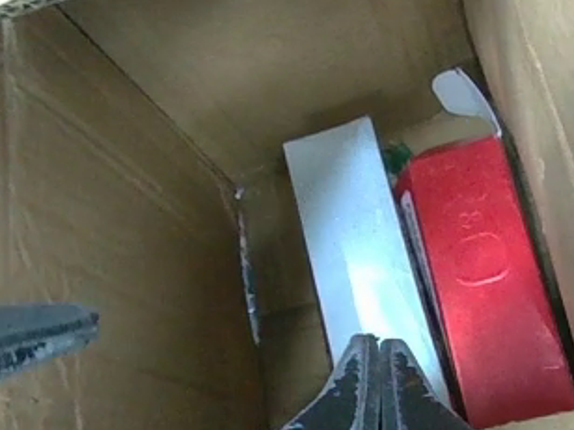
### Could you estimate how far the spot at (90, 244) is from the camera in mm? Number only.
238

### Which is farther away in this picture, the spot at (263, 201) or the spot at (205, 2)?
spot at (263, 201)

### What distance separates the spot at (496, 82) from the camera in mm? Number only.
265

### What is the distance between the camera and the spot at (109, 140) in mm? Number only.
267

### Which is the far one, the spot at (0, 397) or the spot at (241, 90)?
spot at (241, 90)

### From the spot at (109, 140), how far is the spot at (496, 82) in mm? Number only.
140

